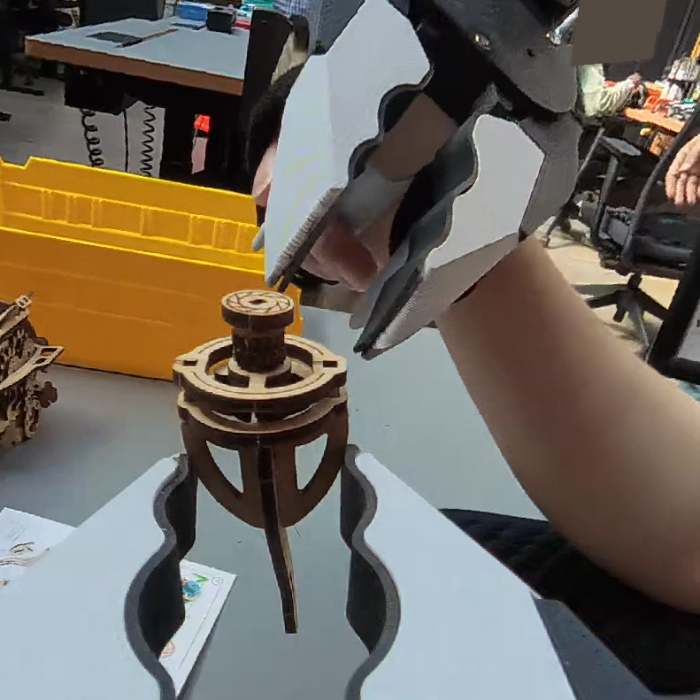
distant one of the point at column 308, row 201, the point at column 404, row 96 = point at column 404, row 96
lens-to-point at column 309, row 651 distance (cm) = 33.7
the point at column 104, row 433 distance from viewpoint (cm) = 48.1
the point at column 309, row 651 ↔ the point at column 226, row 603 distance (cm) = 5.3
